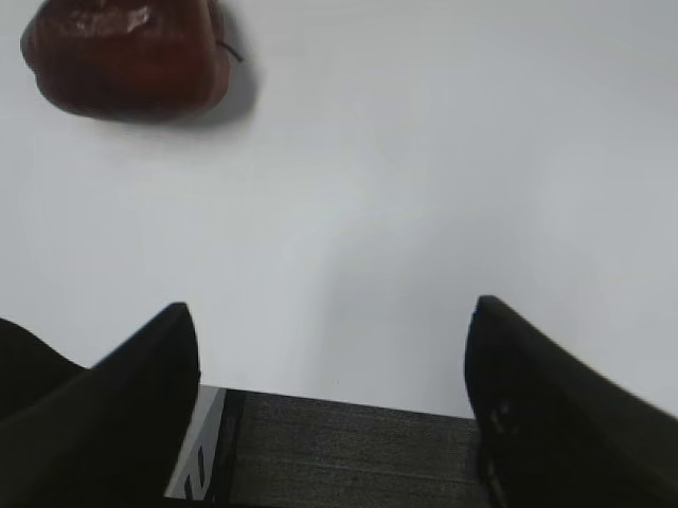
Query: How far ahead of the fingertips is the red apple at (125, 54), measured along the gripper's pointing direction, in mm? Answer in a sentence.
Result: Looking down the gripper's axis, the fingertips are behind the red apple at (125, 54) by 113 millimetres.
Query: what's the side-to-side gap from the fingers to the red apple at (125, 54)
In mm, please. Answer in a sentence.
Result: Relative to the jaws, the side-to-side position of the red apple at (125, 54) is 78 millimetres to the left.
Query: The red apple at (125, 54): how far above or below the gripper axis, as the wrist camera sees it, in mm? Answer in a sentence.
Result: In end-effector coordinates, the vertical delta from the gripper's pointing axis to the red apple at (125, 54) is 53 millimetres up.
